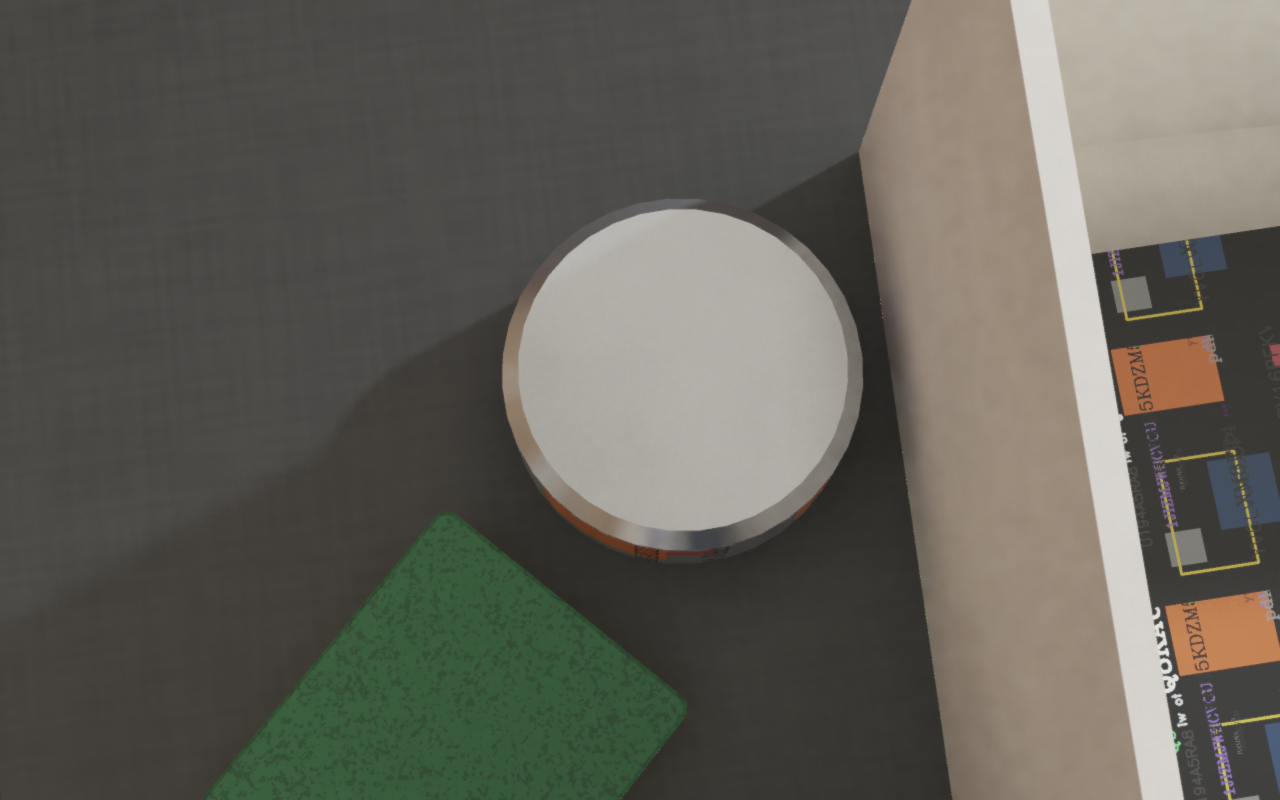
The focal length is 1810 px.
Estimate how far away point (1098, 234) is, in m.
0.46
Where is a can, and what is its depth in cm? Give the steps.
Pixel: (682, 380)
Endpoints: (623, 208), (745, 550)
Size in the image = sqrt((745 - 623)**2 + (550 - 208)**2) = 363 px
Actual size ~ 8.6 cm
Distance from the camera = focal length * actual size / size in the image = 1810 * 8.6 / 363 = 42.9 cm
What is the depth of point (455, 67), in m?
0.47
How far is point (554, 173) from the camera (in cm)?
46.8
